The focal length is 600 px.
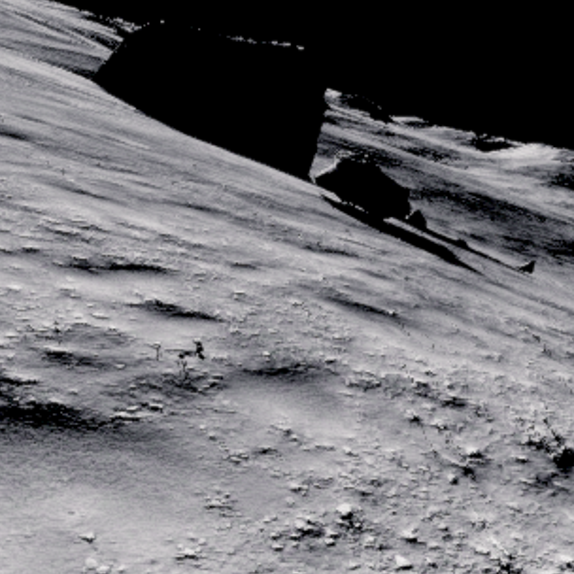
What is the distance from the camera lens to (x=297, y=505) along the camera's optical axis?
2939mm

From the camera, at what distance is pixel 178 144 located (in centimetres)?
1756

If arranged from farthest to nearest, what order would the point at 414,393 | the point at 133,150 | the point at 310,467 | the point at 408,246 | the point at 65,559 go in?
the point at 133,150 → the point at 408,246 → the point at 414,393 → the point at 310,467 → the point at 65,559

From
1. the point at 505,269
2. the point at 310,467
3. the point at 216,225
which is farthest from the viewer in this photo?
the point at 505,269

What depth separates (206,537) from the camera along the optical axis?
2.59 metres

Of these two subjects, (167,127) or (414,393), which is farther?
(167,127)

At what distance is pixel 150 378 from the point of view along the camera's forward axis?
3.87 meters

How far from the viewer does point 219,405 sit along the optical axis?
3.74 metres

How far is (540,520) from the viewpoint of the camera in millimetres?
3234

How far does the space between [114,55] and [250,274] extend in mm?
32069

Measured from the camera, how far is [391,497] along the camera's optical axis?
3.16 meters

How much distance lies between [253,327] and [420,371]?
1.46m

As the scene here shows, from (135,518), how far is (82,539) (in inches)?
9.3

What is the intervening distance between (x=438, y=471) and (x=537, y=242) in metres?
71.2

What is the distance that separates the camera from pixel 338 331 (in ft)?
18.2

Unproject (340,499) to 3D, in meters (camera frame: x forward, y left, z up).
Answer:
(3.05, -0.29, -1.11)

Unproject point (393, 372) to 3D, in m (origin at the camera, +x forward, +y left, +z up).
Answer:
(4.89, -0.90, -0.72)

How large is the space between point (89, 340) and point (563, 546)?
10.5 feet

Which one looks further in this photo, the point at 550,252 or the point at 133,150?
the point at 550,252

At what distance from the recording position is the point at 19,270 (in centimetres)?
512

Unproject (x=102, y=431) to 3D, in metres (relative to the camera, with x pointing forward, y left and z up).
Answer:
(3.22, 0.90, -0.75)

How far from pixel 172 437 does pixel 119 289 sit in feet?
7.20
